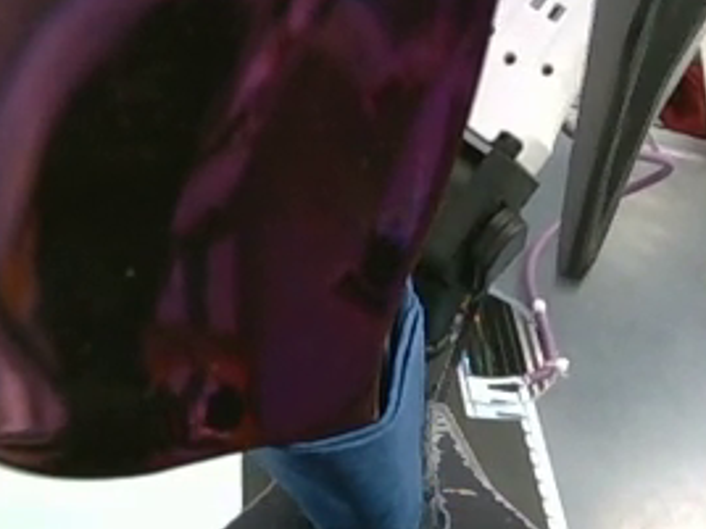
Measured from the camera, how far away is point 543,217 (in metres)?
0.74

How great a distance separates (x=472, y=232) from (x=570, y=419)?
6.34 inches

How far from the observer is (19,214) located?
64 mm

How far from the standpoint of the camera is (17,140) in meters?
0.06

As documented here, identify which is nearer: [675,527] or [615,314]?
[675,527]

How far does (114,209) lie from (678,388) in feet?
2.05

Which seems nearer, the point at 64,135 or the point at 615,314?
the point at 64,135

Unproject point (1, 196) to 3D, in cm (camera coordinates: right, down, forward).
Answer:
(-2.1, -0.4, 6.3)

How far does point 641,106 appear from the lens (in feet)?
0.61

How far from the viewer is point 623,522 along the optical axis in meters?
0.55

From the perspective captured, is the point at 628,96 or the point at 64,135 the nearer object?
the point at 64,135

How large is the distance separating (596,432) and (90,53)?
1.856 ft

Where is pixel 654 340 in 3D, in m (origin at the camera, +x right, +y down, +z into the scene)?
(0.201, 0.051, 0.676)

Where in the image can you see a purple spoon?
(154, 64)

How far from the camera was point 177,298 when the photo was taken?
74 millimetres

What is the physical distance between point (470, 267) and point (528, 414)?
125 mm

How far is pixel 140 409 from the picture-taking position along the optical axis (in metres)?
0.07

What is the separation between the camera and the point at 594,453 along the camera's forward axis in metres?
0.58
